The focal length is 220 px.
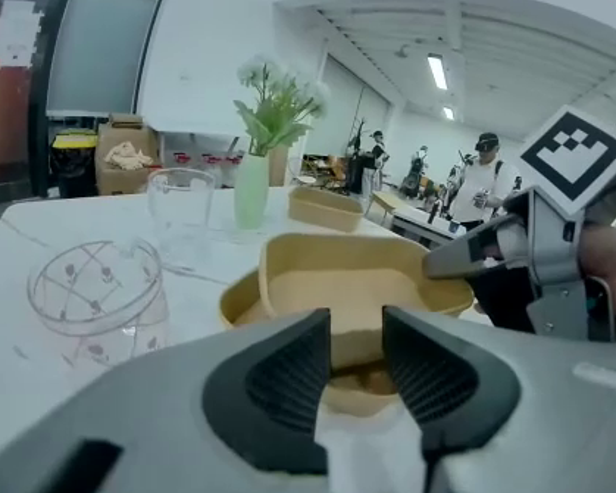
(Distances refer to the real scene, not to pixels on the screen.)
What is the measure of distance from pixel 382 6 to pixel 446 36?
909 mm

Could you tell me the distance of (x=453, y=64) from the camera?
217.3 centimetres

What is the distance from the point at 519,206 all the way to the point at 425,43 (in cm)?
362.7

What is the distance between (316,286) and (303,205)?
0.270 meters

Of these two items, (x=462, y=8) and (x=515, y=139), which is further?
(x=515, y=139)

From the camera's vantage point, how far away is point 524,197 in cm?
9.8

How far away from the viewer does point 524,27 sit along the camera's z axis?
2.718ft

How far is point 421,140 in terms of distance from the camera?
4413 mm

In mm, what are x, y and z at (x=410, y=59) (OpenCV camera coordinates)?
(1638, -3120, 2633)

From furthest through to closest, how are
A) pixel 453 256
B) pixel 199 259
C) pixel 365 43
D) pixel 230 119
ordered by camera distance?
pixel 365 43 > pixel 230 119 > pixel 199 259 > pixel 453 256

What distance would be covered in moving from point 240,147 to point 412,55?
3.088m

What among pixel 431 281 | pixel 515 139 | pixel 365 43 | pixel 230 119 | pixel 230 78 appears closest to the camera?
pixel 431 281

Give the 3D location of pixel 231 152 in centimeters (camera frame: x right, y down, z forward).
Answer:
(-81.4, -93.2, 214.4)

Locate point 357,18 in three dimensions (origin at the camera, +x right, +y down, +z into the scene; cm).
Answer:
(53.5, -303.4, 197.5)

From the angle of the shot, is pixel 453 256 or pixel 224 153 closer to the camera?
pixel 453 256

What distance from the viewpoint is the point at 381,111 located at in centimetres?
459.2

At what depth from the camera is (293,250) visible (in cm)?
18.6

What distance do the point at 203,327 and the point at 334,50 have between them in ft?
13.319

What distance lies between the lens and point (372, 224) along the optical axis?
524 mm

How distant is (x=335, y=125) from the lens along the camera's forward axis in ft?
12.688

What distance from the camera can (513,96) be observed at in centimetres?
220.7

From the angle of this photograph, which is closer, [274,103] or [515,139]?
[274,103]

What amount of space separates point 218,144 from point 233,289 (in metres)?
2.254
